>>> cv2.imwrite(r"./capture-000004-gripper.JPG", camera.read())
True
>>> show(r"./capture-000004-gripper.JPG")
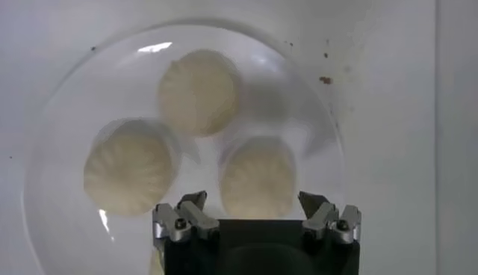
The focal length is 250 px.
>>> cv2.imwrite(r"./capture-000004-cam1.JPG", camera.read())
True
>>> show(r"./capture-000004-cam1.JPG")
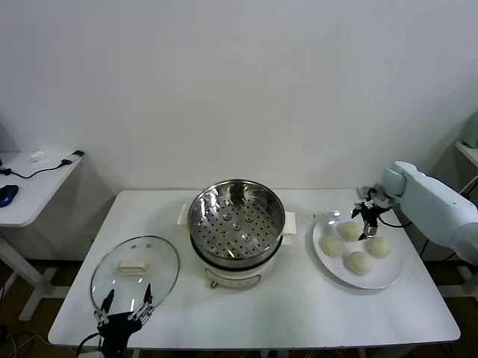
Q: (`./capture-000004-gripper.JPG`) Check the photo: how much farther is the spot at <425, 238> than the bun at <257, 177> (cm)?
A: 4.2 cm
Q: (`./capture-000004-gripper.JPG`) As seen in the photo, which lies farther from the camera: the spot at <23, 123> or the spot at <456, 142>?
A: the spot at <456, 142>
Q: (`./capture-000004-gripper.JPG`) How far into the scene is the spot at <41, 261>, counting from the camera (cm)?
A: 22.4 cm
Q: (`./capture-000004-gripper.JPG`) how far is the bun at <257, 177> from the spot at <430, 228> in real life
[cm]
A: 23.3 cm
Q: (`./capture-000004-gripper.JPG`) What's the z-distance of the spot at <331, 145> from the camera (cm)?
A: 26.4 cm
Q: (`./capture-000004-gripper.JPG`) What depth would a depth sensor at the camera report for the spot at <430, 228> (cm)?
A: 30.1 cm
